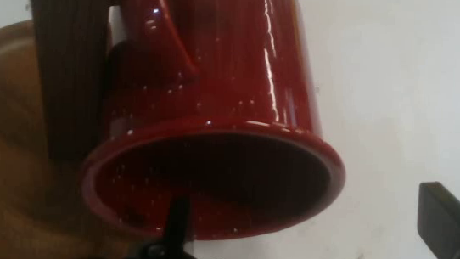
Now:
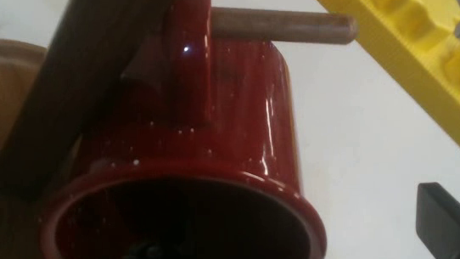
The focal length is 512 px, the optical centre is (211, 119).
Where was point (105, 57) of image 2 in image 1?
[83, 38]
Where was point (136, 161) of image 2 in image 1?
[130, 131]
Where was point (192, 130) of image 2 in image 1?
[180, 87]
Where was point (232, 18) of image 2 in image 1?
out of view
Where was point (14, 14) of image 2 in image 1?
out of view
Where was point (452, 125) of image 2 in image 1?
out of view
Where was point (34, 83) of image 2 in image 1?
[39, 72]
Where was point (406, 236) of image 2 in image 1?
out of view
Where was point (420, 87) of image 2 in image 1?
out of view
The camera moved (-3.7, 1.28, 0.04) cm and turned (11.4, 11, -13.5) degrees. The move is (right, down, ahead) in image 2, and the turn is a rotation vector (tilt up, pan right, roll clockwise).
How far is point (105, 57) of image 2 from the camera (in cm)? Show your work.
Same point in image 1: (83, 38)
Lens distortion: small
Without the rotation = (83, 38) rotated by (-11.4, -11, 13.5) degrees = (-12, 97)
Shift in x = -12 - 105 = -117 px
Pixels from centre = -12 - 211 = -223 px
Depth = (focal length * move right - pixels from centre * move ahead) / shift = (512 * (-3.7) - (-223) * 0.04) / (-117) = (-1894.4 - (-8.92)) / (-117) = -1885.48 / (-117) = 16.1 cm
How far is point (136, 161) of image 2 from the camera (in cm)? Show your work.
Same point in image 1: (130, 131)
Lens distortion: small
Without the rotation = (130, 131) rotated by (-11.4, -11, 13.5) degrees = (9, 204)
Shift in x = 9 - 136 = -127 px
Pixels from centre = 9 - 211 = -202 px
Depth = (focal length * move right - pixels from centre * move ahead) / shift = (512 * (-3.7) - (-202) * 0.04) / (-127) = (-1894.4 - (-8.08)) / (-127) = -1886.32 / (-127) = 14.9 cm
